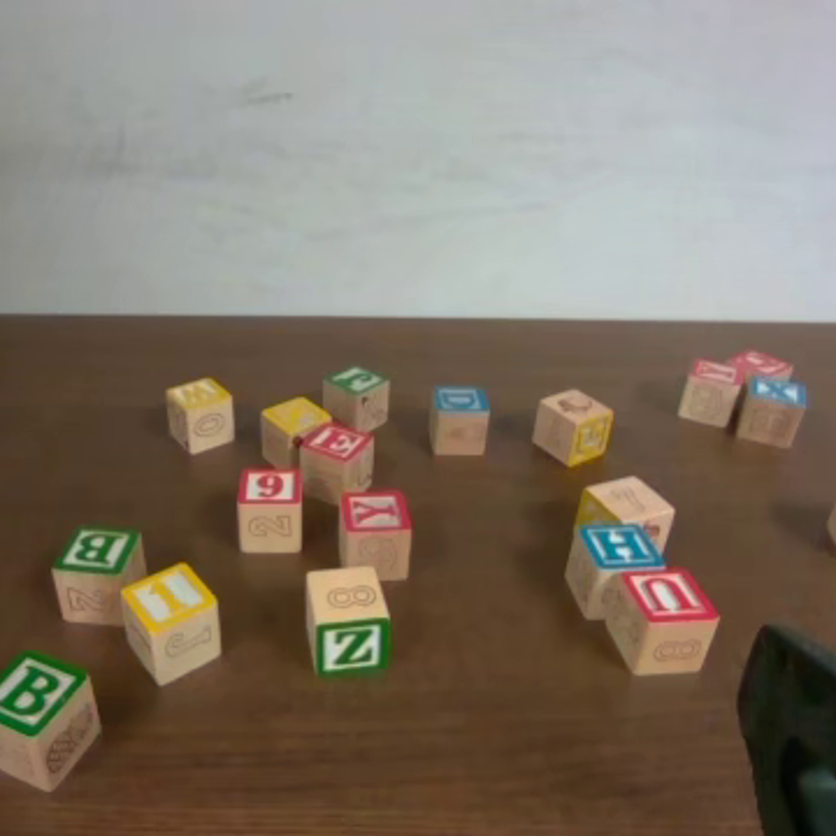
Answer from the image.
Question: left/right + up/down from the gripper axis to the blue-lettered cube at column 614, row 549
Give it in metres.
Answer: right by 0.128 m / down by 0.124 m

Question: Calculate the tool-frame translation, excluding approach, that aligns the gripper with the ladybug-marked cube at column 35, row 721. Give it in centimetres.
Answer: left by 9.6 cm / down by 12.9 cm

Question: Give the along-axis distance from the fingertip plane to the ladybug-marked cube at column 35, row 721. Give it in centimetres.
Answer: approximately 11.0 cm

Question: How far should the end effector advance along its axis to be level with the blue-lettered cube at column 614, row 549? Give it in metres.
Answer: approximately 0.201 m

